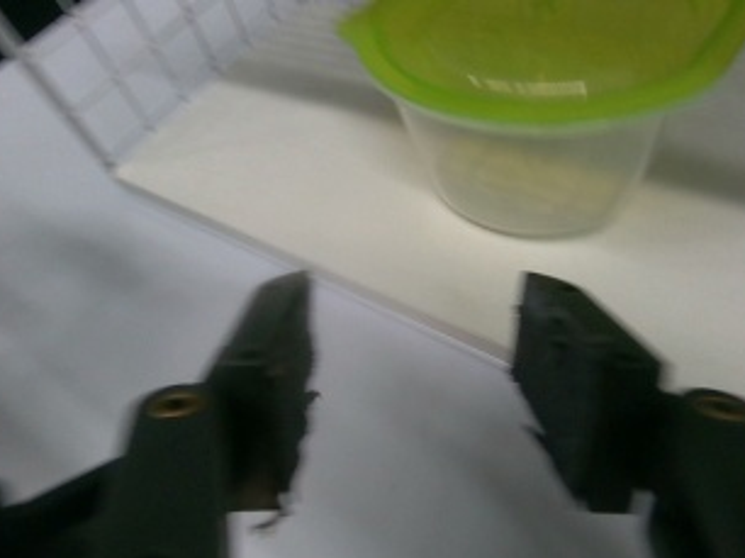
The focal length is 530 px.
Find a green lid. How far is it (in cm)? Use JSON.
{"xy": [483, 42], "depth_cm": 14.6}
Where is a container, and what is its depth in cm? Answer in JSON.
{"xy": [531, 84], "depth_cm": 13.0}
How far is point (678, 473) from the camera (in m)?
0.062
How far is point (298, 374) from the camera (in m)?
0.089
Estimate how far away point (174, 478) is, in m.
0.058
